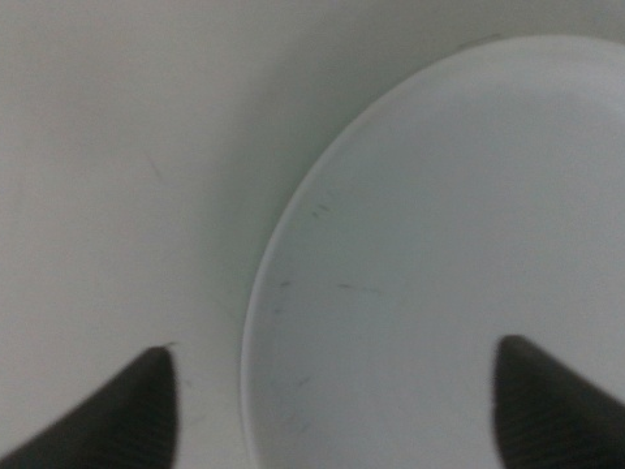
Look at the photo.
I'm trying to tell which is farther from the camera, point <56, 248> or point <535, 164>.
point <535, 164>
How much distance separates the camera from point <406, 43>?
18.7 centimetres
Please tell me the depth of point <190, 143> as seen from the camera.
17.4 centimetres
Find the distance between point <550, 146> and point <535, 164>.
0.8 centimetres
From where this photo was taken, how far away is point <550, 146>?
20.1 centimetres
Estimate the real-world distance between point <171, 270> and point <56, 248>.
3.2 centimetres
